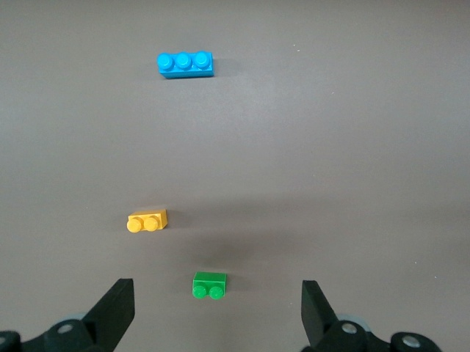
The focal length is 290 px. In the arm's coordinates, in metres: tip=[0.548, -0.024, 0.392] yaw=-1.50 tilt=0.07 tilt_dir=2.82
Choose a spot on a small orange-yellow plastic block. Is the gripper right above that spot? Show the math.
Small orange-yellow plastic block: at (150, 220)
Spot straight below the gripper: (237, 179)
Gap right in the image ~ -0.157 m
Gap up in the image ~ -0.062 m
Image right, in the arm's axes = (cos(yaw), sin(yaw)) = (cos(-1.50), sin(-1.50)) = (0.071, -0.997)
Image up, in the arm's axes = (-sin(yaw), cos(yaw)) = (0.997, 0.071)
Move = gap right * image right + gap up * image up = -0.157 * (0.071, -0.997) + (-0.062) * (0.997, 0.071) = (-0.073, 0.152) m
New position = tip + move = (0.548, -0.024) + (-0.073, 0.152) = (0.475, 0.128) m
Length of the move = sqrt((-0.073)**2 + 0.152**2) = 0.169 m
Lined up (within 0.02 m)? 0.169 >= 0.02, so no
